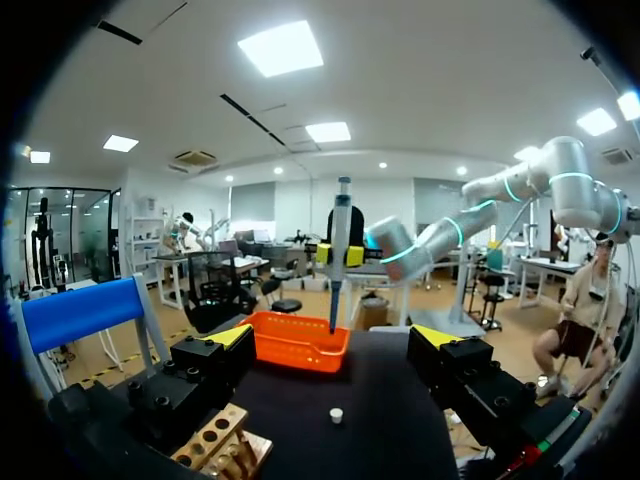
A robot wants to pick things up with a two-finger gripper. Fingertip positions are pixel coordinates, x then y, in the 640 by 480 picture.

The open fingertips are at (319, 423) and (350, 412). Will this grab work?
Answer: Yes

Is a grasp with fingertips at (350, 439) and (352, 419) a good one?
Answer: No

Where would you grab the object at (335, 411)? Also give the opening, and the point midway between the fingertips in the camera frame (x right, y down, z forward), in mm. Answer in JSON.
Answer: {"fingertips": [[325, 418], [347, 419]], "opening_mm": 41, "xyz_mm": [12, 311, 298]}

